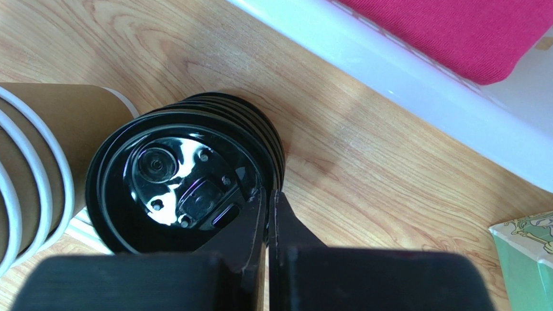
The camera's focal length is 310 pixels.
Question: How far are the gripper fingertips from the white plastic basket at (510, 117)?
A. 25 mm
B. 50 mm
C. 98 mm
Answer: C. 98 mm

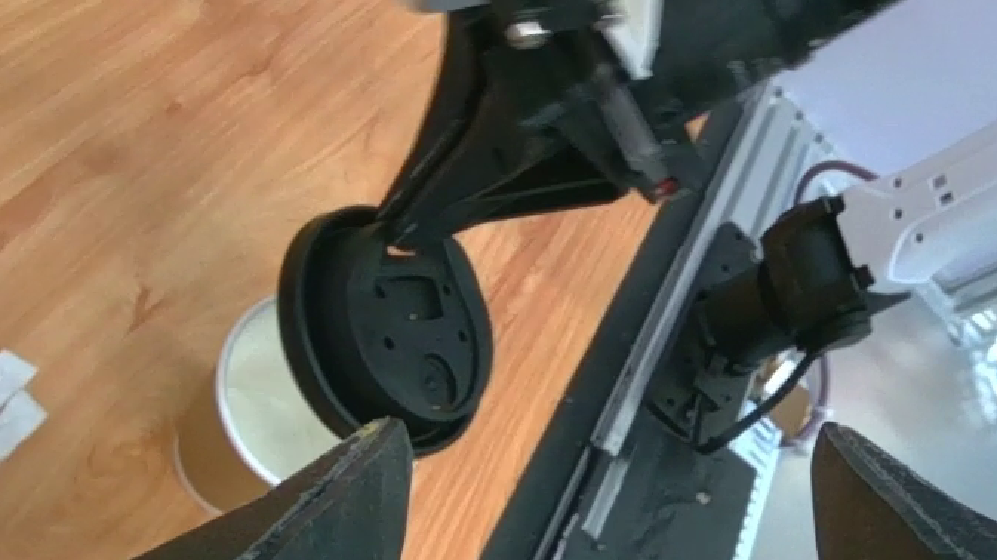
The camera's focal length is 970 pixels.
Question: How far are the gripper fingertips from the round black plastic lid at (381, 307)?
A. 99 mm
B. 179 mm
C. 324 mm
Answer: B. 179 mm

